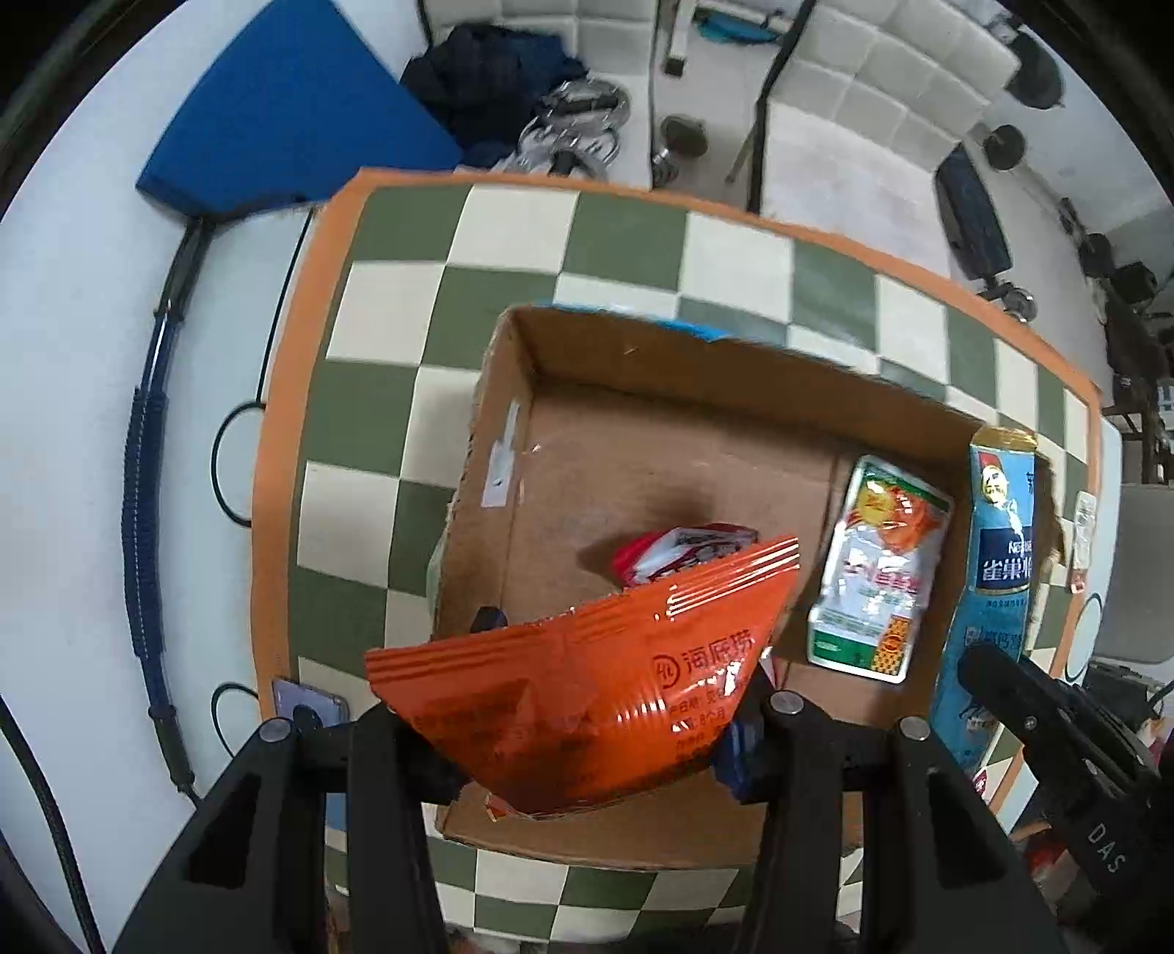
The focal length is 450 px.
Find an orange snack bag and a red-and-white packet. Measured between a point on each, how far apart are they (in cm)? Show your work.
Orange snack bag: at (588, 698), depth ≈ 7.6 cm
Red-and-white packet: at (683, 547), depth ≈ 23.4 cm
Gap across the image ≈ 5.0 cm
Depth gap = 23.4 - 7.6 = 15.8 cm
Total distance = √(gap across the image² + depth gap²) = √(5.0² + 15.8²) = 16.6 cm
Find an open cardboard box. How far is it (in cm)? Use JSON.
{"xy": [661, 470], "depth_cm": 26.2}
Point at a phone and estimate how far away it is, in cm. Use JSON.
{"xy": [290, 696], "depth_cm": 26.8}
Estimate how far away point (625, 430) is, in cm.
26.0
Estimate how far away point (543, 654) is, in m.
0.08
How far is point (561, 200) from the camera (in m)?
0.26
